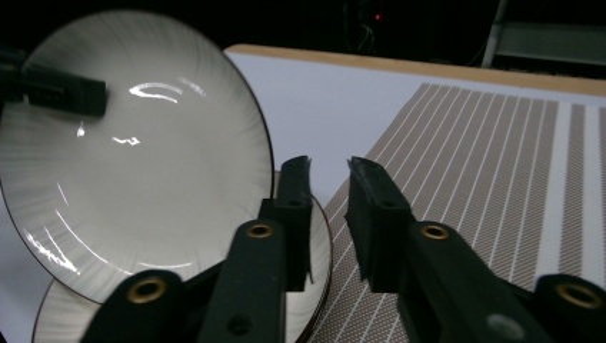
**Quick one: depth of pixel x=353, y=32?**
1758 millimetres.

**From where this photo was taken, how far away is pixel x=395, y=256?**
74 millimetres.

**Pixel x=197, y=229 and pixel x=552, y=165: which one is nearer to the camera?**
Pixel x=197, y=229.

